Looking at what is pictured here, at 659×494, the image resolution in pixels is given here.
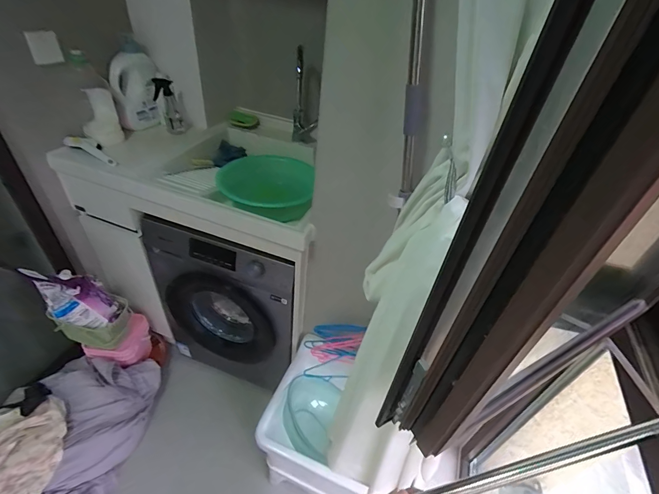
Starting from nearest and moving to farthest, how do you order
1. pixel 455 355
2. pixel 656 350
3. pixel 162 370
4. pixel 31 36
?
pixel 455 355 < pixel 656 350 < pixel 31 36 < pixel 162 370

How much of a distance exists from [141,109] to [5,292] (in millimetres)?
1063

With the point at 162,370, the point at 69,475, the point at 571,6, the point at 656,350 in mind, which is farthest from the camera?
the point at 162,370

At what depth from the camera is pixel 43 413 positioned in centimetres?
114.9

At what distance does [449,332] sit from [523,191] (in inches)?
6.11

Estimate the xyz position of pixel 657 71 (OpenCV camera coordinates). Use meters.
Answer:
(0.156, -0.083, 0.163)

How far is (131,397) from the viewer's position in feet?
4.342

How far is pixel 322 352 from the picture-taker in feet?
3.553

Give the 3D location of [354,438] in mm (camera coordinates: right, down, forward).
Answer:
(47, 364, 649)

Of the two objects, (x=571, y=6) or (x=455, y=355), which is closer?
(x=571, y=6)

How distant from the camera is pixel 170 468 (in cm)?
126.0

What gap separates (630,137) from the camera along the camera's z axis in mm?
177

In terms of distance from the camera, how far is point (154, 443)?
1309 mm

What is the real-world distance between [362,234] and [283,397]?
0.613 meters

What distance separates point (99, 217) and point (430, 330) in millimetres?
1279

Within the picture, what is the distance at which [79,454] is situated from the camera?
1168 millimetres

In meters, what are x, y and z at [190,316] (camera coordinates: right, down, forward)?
(-0.523, 0.262, 1.287)

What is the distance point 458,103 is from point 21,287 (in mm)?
1859

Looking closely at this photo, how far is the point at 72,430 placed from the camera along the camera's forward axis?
118.1cm

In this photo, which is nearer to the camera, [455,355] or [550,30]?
[550,30]

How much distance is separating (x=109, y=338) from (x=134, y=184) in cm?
61.2

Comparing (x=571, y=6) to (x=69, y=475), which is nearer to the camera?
(x=571, y=6)

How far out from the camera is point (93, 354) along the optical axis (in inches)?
52.02
